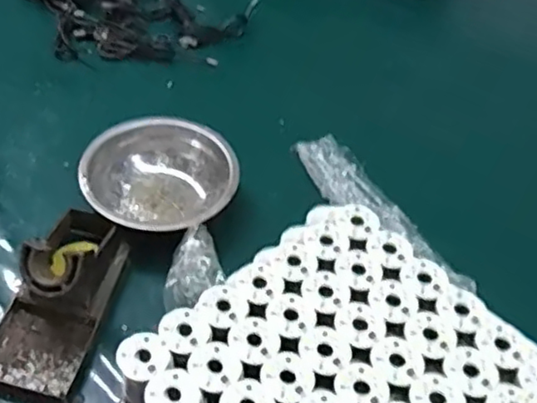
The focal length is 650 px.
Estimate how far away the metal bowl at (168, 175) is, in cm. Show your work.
Opposite edges: (76, 175), (240, 175)
Real span ≈ 13.8 cm
Span in the image = 240 - 76 = 164 px
Distance = focal length * real span / span in the image = 650 * 13.8 / 164 = 54.7 cm
